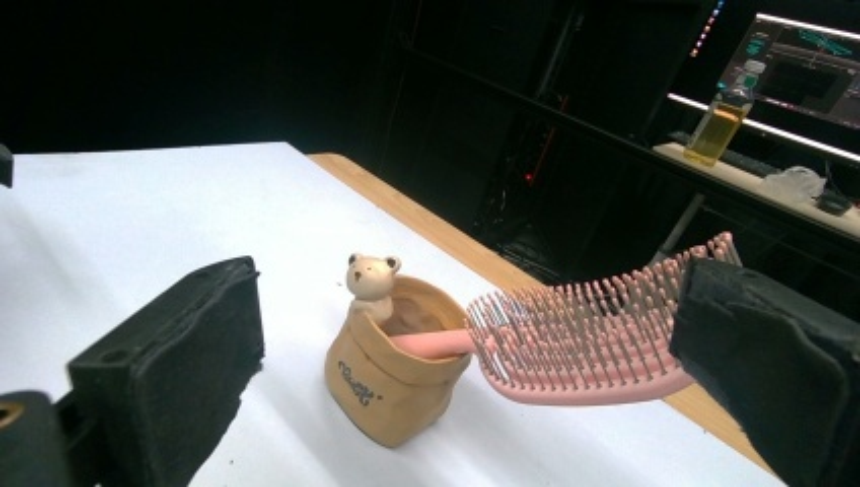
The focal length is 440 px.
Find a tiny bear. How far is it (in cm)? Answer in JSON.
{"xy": [372, 270], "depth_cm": 24.3}
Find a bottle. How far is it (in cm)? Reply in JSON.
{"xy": [729, 106], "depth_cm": 104.1}
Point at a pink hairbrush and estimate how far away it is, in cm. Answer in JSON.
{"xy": [568, 341], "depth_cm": 17.8}
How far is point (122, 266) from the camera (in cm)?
33.1
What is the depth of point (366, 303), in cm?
24.8
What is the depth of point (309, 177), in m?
0.556
